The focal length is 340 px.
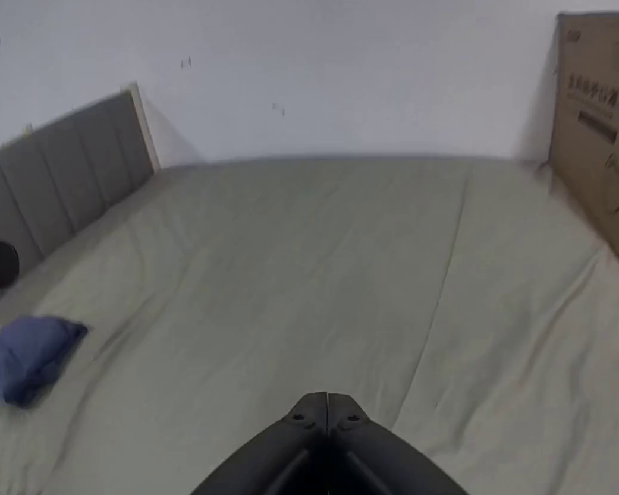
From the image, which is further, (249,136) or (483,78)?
(249,136)

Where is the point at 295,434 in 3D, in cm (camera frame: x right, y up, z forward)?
(-0.4, -5.0, 8.1)

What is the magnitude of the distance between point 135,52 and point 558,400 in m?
1.602

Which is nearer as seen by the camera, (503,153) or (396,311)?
(396,311)

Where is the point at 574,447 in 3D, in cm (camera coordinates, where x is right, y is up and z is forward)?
(30.2, -22.8, 26.1)

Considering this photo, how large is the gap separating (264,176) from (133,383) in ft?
2.461

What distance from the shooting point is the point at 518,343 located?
40.1 cm

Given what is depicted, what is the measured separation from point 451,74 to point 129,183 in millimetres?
1199

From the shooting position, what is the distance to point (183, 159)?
4.368 ft

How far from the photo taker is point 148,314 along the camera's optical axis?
0.561 m

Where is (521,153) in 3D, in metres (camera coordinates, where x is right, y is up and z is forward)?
(0.707, 0.322, 0.959)

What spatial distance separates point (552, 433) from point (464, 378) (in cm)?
13.5

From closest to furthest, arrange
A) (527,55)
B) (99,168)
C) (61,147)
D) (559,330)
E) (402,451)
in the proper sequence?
(402,451)
(559,330)
(527,55)
(61,147)
(99,168)

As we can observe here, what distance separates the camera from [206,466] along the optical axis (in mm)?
326

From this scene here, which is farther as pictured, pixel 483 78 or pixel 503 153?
pixel 503 153

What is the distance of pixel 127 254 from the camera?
2.492ft

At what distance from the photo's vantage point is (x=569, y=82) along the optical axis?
0.712m

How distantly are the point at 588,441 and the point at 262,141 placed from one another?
1231 mm

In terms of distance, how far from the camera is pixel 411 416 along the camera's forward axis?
0.347 metres

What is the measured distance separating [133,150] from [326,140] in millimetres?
758

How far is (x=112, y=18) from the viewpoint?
1026 millimetres

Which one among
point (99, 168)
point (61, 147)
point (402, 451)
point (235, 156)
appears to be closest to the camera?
point (402, 451)

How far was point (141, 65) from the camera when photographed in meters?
1.127
